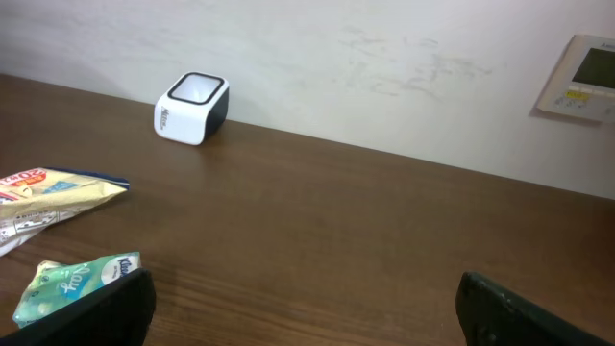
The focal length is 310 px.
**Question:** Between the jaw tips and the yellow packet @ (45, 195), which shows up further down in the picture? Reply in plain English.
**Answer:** The jaw tips are further down in the picture.

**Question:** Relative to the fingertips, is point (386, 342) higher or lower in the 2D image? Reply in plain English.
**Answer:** Point (386, 342) is lower in the 2D image.

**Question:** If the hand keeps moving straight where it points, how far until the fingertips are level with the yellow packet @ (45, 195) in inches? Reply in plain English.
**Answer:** Around 7.2 in to go.

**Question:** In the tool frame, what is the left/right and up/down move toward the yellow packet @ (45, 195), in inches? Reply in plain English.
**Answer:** Go 9.7 in left and 2.8 in down.

